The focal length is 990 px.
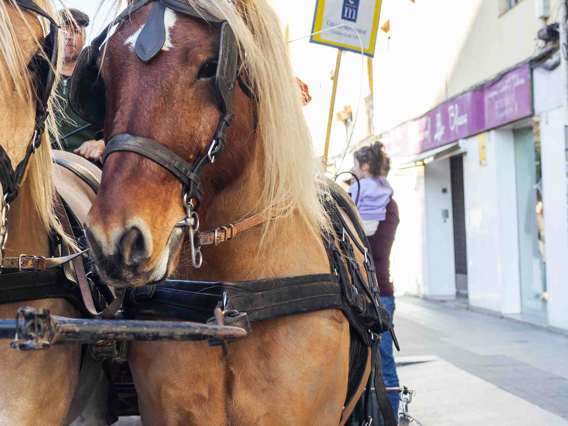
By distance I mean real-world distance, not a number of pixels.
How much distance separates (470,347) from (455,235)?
28.3 ft

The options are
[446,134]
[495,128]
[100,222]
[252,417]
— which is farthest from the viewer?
[446,134]

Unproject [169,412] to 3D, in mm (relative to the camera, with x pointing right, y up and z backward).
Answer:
(-315, -546, -2737)

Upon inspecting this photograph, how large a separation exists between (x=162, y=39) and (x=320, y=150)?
1503 cm

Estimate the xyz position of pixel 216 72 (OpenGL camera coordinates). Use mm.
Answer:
(-175, 365, -2558)

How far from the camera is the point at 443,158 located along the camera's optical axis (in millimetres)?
20334

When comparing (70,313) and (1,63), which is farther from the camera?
(70,313)

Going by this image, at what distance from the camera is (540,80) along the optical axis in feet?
44.7

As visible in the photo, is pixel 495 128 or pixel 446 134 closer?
pixel 495 128

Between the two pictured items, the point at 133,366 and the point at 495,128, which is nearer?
the point at 133,366

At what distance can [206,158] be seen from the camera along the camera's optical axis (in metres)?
2.52

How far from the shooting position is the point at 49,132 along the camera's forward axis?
124 inches

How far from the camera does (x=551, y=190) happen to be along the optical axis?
43.9ft

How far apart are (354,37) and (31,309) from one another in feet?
14.3

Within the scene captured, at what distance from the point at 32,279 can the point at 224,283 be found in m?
0.54

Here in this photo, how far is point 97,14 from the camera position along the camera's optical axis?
9.41 feet

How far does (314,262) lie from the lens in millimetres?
2953

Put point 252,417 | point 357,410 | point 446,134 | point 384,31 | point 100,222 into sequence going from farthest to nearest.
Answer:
1. point 384,31
2. point 446,134
3. point 357,410
4. point 252,417
5. point 100,222

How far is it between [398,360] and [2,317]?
8510 mm

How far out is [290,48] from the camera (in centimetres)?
328

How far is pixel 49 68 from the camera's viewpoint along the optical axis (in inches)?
99.5

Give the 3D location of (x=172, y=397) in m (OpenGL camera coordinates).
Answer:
(-0.30, -0.50, -2.72)

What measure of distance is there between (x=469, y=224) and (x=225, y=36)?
50.5 ft
